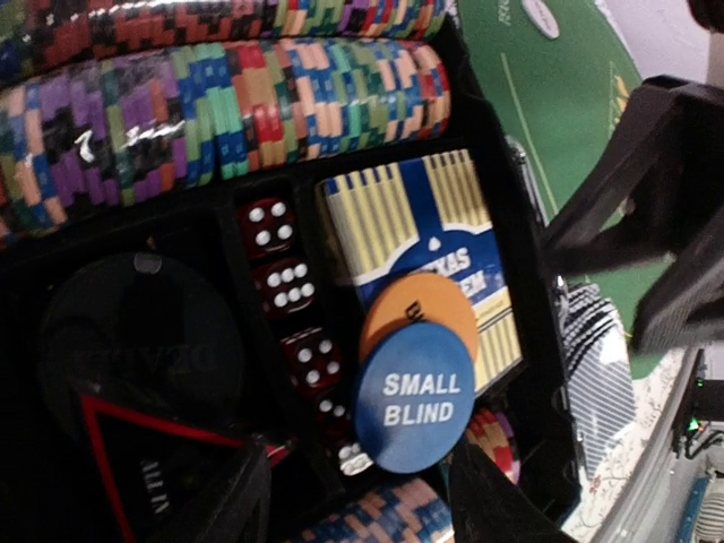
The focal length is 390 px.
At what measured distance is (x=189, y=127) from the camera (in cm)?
7.8

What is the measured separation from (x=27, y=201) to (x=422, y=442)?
12.5 centimetres

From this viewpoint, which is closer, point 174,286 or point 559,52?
point 174,286

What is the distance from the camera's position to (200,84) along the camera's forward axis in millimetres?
78

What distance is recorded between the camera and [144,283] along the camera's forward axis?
0.312ft

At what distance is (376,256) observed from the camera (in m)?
0.115

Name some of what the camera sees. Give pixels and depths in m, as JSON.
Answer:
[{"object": "blue disc", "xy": [413, 395], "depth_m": 0.110}, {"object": "orange disc", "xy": [419, 306], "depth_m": 0.118}, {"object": "card box", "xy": [419, 215], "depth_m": 0.125}]

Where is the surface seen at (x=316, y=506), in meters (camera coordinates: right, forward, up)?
(-0.013, 0.102, -0.073)

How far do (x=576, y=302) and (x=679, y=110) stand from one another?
0.128 meters

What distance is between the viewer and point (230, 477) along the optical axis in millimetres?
72

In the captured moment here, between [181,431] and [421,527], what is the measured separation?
0.245 feet

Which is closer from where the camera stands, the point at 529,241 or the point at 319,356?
the point at 319,356

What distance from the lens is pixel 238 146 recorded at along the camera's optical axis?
8.9 centimetres

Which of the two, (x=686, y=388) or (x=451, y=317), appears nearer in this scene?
(x=451, y=317)

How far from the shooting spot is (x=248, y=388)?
107mm

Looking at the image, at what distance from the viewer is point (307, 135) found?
100 millimetres

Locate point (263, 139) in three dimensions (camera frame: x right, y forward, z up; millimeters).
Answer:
(-24, 93, 32)

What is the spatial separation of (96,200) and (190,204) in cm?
2.6
